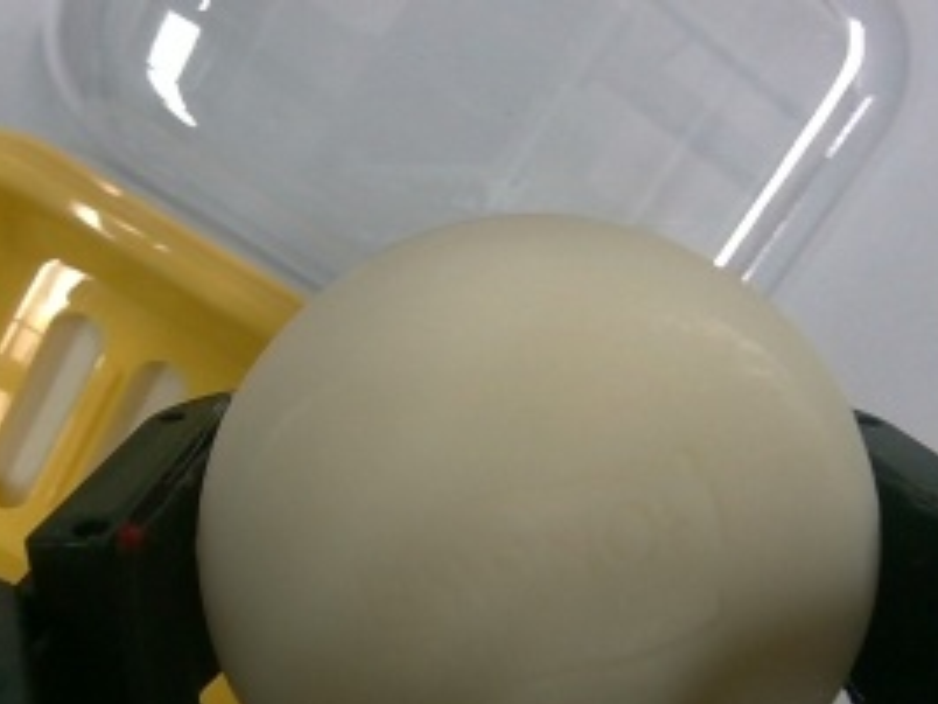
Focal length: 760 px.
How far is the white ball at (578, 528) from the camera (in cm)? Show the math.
Physical size ~ 6.5 cm
Edges: (201, 528), (873, 528)
Apparent size = 873 - 201 = 672 px
Distance from the camera = focal length * physical size / apparent size = 760 * 6.5 / 672 = 7.4 cm
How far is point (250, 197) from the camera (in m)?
0.145
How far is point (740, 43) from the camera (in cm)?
14.2
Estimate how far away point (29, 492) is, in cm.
14.9
